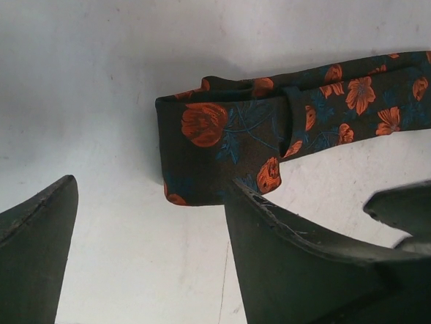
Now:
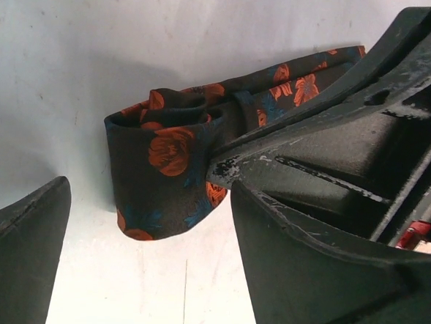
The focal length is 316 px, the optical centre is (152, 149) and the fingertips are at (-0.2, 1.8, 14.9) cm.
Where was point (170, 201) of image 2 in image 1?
[204, 171]
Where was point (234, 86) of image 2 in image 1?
[283, 81]
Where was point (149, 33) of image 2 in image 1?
[205, 29]
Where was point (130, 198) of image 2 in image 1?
[168, 165]
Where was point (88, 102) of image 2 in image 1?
[149, 85]
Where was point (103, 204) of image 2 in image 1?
[154, 177]
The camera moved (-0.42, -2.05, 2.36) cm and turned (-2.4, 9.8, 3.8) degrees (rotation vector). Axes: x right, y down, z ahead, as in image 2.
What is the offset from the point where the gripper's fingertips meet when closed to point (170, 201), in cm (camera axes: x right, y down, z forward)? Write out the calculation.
Same point in image 1: (204, 171)
Lens distortion: small
Corrected for the turn = (204, 171) rotated by (2.4, -9.8, -3.8) degrees = (150, 156)
Parallax in y = 156 - 201 = -45 px
Pixels from centre = 156 - 149 = 7 px
Depth = (focal length · move down - pixels from centre · move ahead) / parallax = (316 · (-2.05) - 7 · 2.36) / (-45) = (-647.8 - 16.52) / (-45) = -664.32 / (-45) = 14.8 cm
Right of the camera = (x - centre x) · depth / focal length = (170 - 152) · 14.8 / 316 = 0.8 cm
Down from the camera = (y - centre y) · depth / focal length = (201 - 149) · 14.8 / 316 = 2.4 cm
Offset = (right, down, depth) - fingertips = (0.8, 2.4, 14.8) - (-0.2, 1.8, 14.9) = (1.0, 0.6, -0.1) cm
Is that point where the fingertips would close? yes
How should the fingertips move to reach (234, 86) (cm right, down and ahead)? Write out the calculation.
Same point in image 1: (283, 81)
Lens distortion: small
Corrected for the turn = (283, 81) rotated by (2.4, -9.8, -3.8) degrees = (219, 64)
Parallax in y = 64 - 86 = -22 px
Pixels from centre = 64 - 149 = -85 px
Depth = (focal length · move down - pixels from centre · move ahead) / parallax = (316 · (-2.05) - (-85) · 2.36) / (-22) = (-647.8 - (-200.6)) / (-22) = -447.2 / (-22) = 20.3 cm
Right of the camera = (x - centre x) · depth / focal length = (234 - 152) · 20.3 / 316 = 5.3 cm
Down from the camera = (y - centre y) · depth / focal length = (86 - 149) · 20.3 / 316 = -4.0 cm
Offset = (right, down, depth) - fingertips = (5.3, -4.0, 20.3) - (-0.2, 1.8, 14.9) = (5.5, -5.8, 5.4) cm
Is that point where the fingertips would close? no
